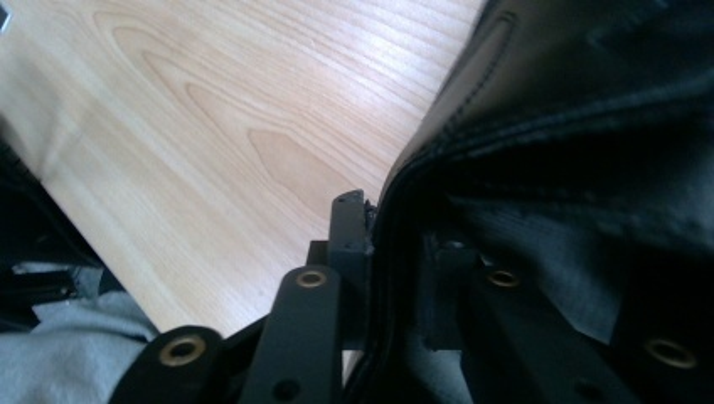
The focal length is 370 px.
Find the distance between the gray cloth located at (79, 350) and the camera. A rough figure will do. It's 9 in away.
